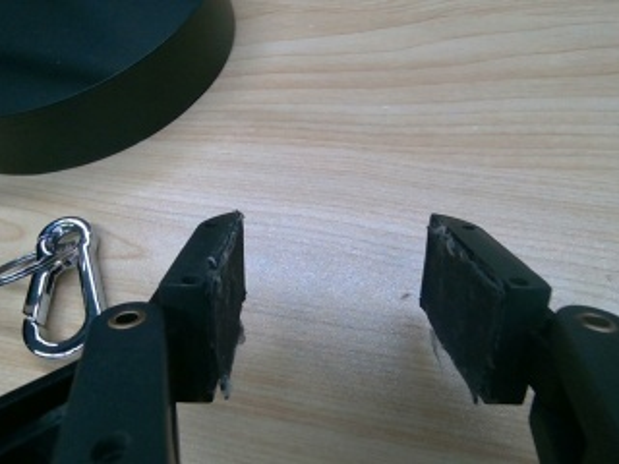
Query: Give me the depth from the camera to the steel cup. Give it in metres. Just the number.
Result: Not in this picture.
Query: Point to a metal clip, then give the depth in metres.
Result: 51,285, 0.131 m
